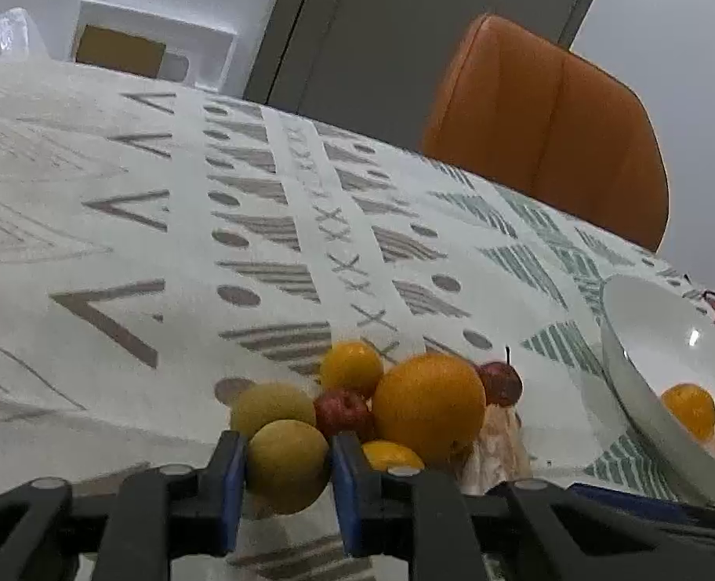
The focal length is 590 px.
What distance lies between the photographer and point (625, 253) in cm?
56.1

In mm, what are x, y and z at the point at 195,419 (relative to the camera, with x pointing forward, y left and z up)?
(187, 54, -43)

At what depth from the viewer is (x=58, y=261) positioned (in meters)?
0.215

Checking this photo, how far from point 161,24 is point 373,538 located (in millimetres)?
1632

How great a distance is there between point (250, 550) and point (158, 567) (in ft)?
0.324

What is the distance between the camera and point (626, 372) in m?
0.278

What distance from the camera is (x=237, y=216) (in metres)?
0.303

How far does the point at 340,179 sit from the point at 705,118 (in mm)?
1154

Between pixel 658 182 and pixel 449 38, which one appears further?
pixel 449 38

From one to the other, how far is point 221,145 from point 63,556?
331 mm

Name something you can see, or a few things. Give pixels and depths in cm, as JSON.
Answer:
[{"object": "white plate", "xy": [659, 333], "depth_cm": 38.3}, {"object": "orange chair", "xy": [549, 129], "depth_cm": 82.2}]

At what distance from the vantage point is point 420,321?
283mm

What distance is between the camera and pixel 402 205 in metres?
0.396

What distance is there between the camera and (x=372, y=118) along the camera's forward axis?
1.723m

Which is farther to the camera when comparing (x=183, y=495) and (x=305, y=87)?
(x=305, y=87)

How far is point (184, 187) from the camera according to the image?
1.002 feet

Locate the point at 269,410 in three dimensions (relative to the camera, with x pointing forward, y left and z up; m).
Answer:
(0.179, 0.027, -0.038)

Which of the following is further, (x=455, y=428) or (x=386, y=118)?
(x=386, y=118)
